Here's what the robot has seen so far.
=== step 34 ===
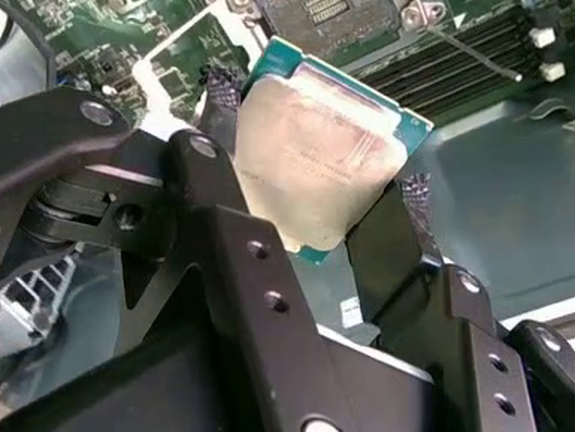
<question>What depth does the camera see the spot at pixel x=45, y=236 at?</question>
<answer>Its depth is about 0.099 m.</answer>
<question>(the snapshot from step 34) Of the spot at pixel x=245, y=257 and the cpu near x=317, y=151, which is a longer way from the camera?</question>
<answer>The cpu near x=317, y=151 lies farther out.</answer>
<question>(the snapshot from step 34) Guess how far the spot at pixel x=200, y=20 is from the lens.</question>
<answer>Roughly 0.294 m.</answer>
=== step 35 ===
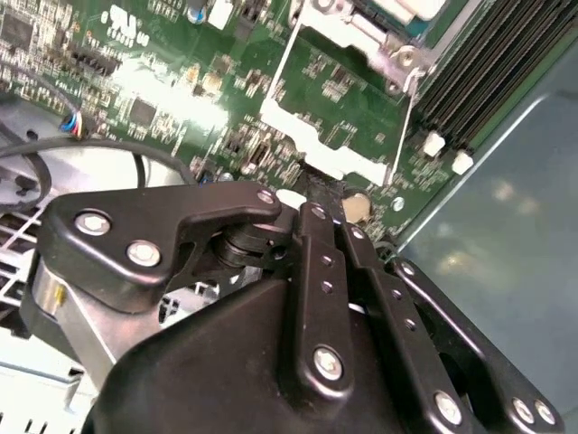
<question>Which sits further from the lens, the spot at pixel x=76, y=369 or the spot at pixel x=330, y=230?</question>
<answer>My answer is the spot at pixel x=76, y=369.</answer>
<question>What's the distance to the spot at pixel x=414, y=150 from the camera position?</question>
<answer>The spot at pixel x=414, y=150 sits about 0.195 m away.</answer>
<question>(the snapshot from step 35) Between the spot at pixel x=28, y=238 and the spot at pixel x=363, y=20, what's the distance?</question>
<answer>They're about 0.197 m apart.</answer>
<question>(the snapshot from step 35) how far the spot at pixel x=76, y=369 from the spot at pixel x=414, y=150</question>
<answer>roughly 0.196 m</answer>
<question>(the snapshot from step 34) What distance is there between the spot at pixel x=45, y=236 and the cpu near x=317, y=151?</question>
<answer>About 0.068 m apart.</answer>
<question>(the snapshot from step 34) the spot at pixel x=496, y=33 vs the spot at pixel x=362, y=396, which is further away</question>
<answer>It's the spot at pixel x=496, y=33.</answer>
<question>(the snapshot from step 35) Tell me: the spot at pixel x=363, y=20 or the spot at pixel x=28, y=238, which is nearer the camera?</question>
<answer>The spot at pixel x=363, y=20 is closer to the camera.</answer>
